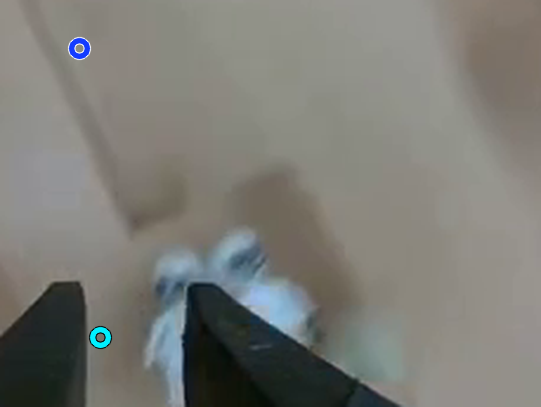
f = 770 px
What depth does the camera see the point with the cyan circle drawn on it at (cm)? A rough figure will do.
18 cm.
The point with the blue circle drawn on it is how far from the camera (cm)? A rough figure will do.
18 cm.
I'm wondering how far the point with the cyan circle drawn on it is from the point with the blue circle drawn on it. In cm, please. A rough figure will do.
7 cm.
